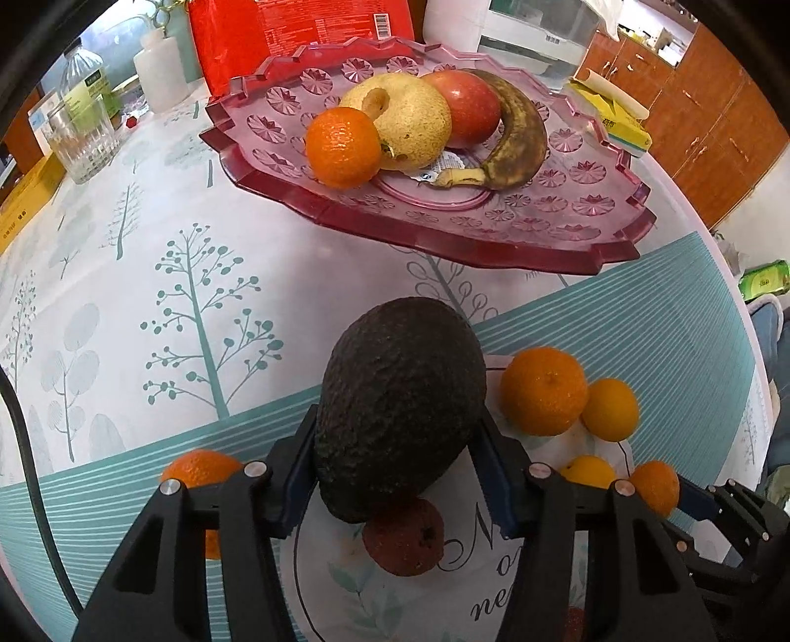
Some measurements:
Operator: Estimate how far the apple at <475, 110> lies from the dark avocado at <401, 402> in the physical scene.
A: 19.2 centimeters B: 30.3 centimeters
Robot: A: 19.2 centimeters
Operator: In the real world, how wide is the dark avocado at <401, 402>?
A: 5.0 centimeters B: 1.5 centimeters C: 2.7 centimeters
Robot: A: 5.0 centimeters
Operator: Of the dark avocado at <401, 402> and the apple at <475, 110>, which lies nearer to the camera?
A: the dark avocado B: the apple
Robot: A: the dark avocado
